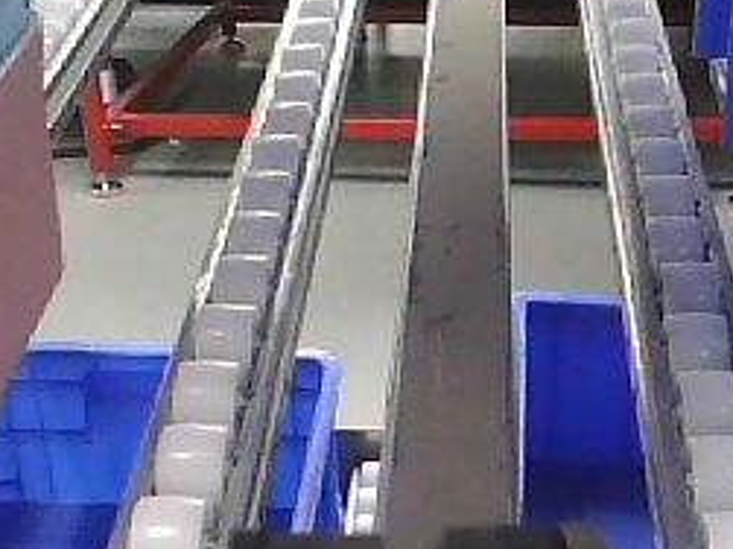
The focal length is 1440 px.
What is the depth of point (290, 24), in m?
0.784
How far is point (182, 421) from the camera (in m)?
0.460
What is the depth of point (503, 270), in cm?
53.6
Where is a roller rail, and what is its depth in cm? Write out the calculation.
Position in the image: (240, 325)
Edge pixels: (158, 403), (272, 441)
Size in pixels = √((272 - 158)² + (441 - 403)²) = 120 px
Physical size ≈ 3.9 cm
Depth = focal length · physical size / size in pixels = 1440 · 3.9 / 120 = 46.8 cm
